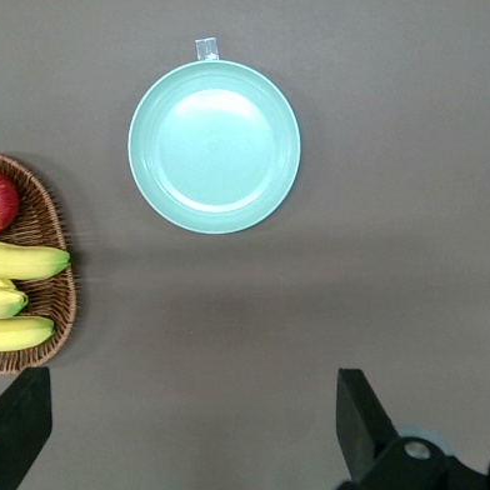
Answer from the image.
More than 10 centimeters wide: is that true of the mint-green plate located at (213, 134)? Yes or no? Yes
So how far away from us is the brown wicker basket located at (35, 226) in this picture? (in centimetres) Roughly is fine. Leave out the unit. 59
